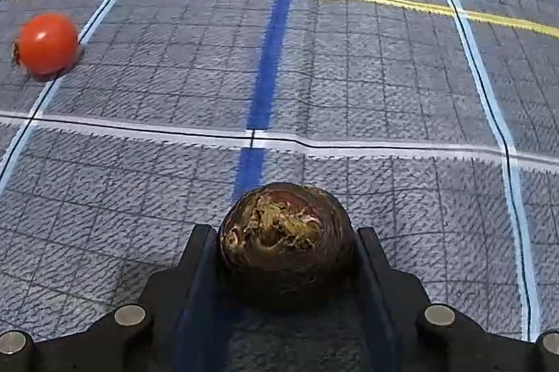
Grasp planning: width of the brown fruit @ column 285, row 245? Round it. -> 4cm.
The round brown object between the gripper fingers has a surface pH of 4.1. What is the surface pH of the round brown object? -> It is 4.1.
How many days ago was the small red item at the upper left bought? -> The photo can't show that.
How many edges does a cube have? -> A cube has 12 edges.
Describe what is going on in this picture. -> Two dark gripper fingers are on either side of a round, dark brown object with a rough, dried top. It is over a grey checked cloth with blue, white and yellow stripes. A shiny red object that looks like a small tomato lies near the upper left corner.
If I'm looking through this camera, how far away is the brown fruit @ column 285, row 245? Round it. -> 10cm.
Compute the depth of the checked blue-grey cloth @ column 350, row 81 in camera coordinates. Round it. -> 18cm.
